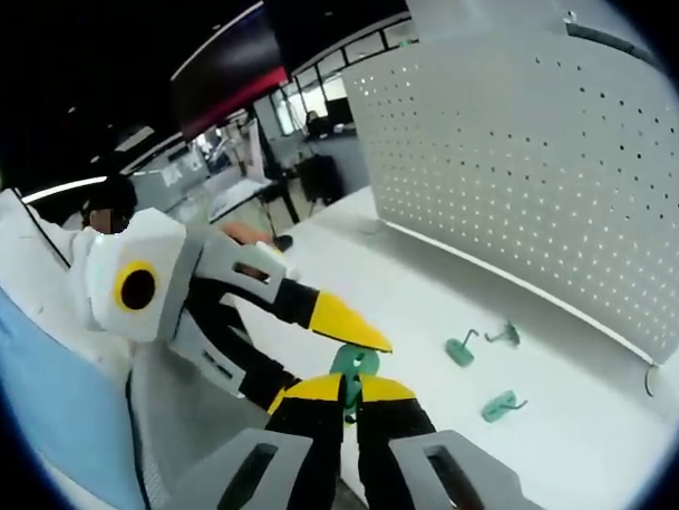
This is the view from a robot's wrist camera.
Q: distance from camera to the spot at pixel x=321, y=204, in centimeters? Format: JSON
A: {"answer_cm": 282.4}
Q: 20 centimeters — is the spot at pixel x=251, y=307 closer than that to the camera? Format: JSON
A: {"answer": false}
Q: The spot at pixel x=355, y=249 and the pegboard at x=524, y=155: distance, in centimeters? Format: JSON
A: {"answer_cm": 38.6}
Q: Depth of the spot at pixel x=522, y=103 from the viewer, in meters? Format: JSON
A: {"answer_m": 0.169}
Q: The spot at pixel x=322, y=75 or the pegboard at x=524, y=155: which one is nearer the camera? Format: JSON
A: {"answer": "pegboard at x=524, y=155"}
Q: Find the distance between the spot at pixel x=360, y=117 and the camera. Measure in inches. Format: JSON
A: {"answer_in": 16.7}
